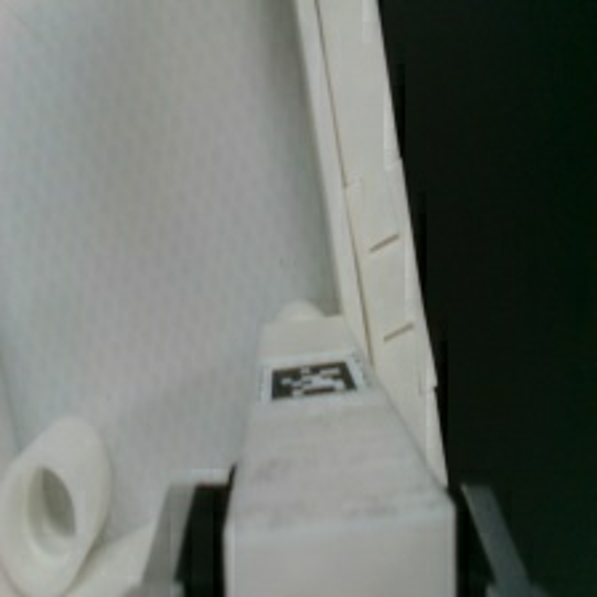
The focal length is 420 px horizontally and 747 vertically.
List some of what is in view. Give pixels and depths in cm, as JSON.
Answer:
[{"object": "round socket", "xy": [49, 507], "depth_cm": 18.2}]

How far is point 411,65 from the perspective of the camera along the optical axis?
179 mm

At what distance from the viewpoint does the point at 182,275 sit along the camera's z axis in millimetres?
178

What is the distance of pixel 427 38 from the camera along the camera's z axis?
0.584ft

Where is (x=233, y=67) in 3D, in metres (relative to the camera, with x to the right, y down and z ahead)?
(-0.029, -0.052, 0.173)

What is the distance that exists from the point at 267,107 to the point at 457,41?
0.08 meters

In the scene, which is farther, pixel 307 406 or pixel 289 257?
pixel 289 257

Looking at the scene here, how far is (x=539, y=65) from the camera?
18.1 cm

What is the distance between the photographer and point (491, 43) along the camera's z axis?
0.18 meters

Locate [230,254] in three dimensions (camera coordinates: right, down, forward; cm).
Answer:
(-3.1, -0.9, 17.8)

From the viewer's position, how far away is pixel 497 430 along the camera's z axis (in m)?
0.19

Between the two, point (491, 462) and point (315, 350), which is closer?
point (315, 350)

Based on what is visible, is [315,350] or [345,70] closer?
[315,350]

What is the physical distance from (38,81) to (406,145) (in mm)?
152

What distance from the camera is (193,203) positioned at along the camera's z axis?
176mm

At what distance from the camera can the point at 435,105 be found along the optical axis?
180mm

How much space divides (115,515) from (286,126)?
0.12 m

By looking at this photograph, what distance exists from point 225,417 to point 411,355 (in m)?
0.08
